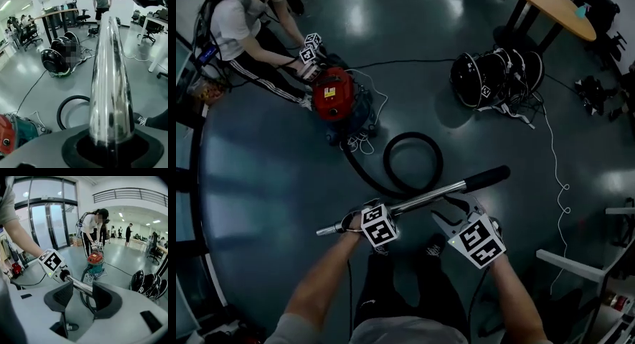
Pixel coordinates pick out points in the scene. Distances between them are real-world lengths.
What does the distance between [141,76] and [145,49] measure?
1.070 meters

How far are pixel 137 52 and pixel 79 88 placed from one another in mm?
1392

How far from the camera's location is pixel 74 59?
108.2 cm

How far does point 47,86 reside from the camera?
1.050 m

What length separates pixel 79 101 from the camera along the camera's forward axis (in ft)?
2.688

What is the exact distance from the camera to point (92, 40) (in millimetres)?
1717

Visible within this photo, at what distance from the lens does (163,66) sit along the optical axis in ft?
2.823

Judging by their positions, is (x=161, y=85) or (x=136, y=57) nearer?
(x=161, y=85)

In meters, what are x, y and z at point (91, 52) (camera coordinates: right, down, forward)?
(0.122, -0.606, 1.373)

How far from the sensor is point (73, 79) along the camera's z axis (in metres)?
1.020

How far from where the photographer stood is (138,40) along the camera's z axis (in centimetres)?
161.9

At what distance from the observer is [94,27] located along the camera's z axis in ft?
8.421

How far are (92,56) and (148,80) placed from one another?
1.003 m

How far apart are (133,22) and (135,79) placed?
5417mm

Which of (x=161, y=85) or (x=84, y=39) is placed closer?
(x=161, y=85)

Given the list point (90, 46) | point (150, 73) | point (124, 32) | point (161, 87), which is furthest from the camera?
point (124, 32)

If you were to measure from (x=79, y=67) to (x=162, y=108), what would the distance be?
1.275 meters

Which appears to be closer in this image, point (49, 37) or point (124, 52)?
point (124, 52)

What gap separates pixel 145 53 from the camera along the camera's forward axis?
3.802 ft

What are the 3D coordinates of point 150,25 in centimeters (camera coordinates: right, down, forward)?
(177.8, -183.9, 125.5)

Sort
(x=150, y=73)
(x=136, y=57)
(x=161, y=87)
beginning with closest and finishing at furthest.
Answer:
(x=161, y=87) → (x=150, y=73) → (x=136, y=57)

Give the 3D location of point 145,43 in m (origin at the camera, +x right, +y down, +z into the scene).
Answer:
(1.662, -1.230, 1.473)

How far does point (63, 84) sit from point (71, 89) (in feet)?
0.517
